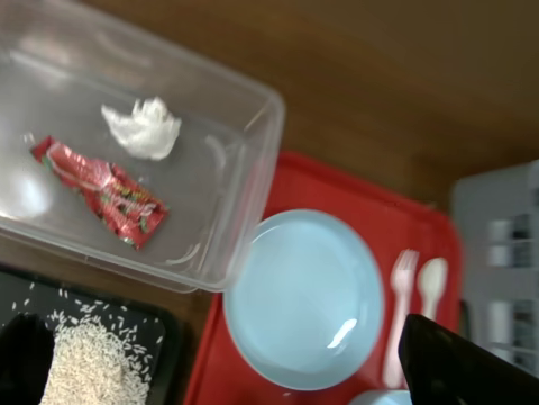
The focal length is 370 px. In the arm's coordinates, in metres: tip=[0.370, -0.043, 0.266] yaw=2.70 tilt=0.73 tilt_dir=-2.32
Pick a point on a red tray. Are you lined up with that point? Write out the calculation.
Red tray: pixel (396, 225)
Going straight down, the gripper lands at: (149, 300)
Offset right in the image ≈ 0.298 m
Offset up in the image ≈ 0.092 m
Image right, in the arm's axes = (cos(yaw), sin(yaw)) = (cos(2.70), sin(2.70)) = (-0.904, 0.427)
Image up, in the arm's axes = (-sin(yaw), cos(yaw)) = (-0.427, -0.904)
Move = offset right × image right + offset up × image up = 0.298 × (-0.904, 0.427) + 0.092 × (-0.427, -0.904) = (-0.309, 0.044) m
Goal = tip + move = (0.370, -0.043) + (-0.309, 0.044) = (0.061, 0.001) m
Distance to move = √((-0.309)² + 0.044²) = 0.312 m
Lined up (within 0.02 m)? 0.312 ≥ 0.02, so no
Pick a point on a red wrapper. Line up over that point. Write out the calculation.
Red wrapper: pixel (121, 203)
Going straight down, the gripper lands at: (149, 300)
Offset right in the image ≈ -0.032 m
Offset up in the image ≈ 0.092 m
Image right, in the arm's axes = (cos(yaw), sin(yaw)) = (cos(2.70), sin(2.70)) = (-0.904, 0.427)
Image up, in the arm's axes = (-sin(yaw), cos(yaw)) = (-0.427, -0.904)
Move = offset right × image right + offset up × image up = -0.032 × (-0.904, 0.427) + 0.092 × (-0.427, -0.904) = (-0.010, -0.097) m
Goal = tip + move = (0.370, -0.043) + (-0.010, -0.097) = (0.360, -0.140) m
Distance to move = √((-0.010)² + (-0.097)²) = 0.098 m
Lined up already (within 0.02 m)? 0.098 ≥ 0.02, so no
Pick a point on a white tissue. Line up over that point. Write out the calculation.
White tissue: pixel (144, 131)
Going straight down, the gripper lands at: (149, 300)
Offset right in the image ≈ -0.018 m
Offset up in the image ≈ 0.157 m
Image right, in the arm's axes = (cos(yaw), sin(yaw)) = (cos(2.70), sin(2.70)) = (-0.904, 0.427)
Image up, in the arm's axes = (-sin(yaw), cos(yaw)) = (-0.427, -0.904)
Move = offset right × image right + offset up × image up = -0.018 × (-0.904, 0.427) + 0.157 × (-0.427, -0.904) = (-0.051, -0.150) m
Goal = tip + move = (0.370, -0.043) + (-0.051, -0.150) = (0.319, -0.193) m
Distance to move = √((-0.051)² + (-0.150)²) = 0.158 m
Lined up already (within 0.02 m)? 0.158 ≥ 0.02, so no
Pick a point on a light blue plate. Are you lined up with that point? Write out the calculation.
Light blue plate: pixel (304, 298)
Going straight down, the gripper lands at: (149, 300)
Offset right in the image ≈ 0.166 m
Offset up in the image ≈ 0.003 m
Image right, in the arm's axes = (cos(yaw), sin(yaw)) = (cos(2.70), sin(2.70)) = (-0.904, 0.427)
Image up, in the arm's axes = (-sin(yaw), cos(yaw)) = (-0.427, -0.904)
Move = offset right × image right + offset up × image up = 0.166 × (-0.904, 0.427) + 0.003 × (-0.427, -0.904) = (-0.151, 0.068) m
Goal = tip + move = (0.370, -0.043) + (-0.151, 0.068) = (0.219, 0.025) m
Distance to move = √((-0.151)² + 0.068²) = 0.166 m
Lined up (within 0.02 m)? 0.166 ≥ 0.02, so no
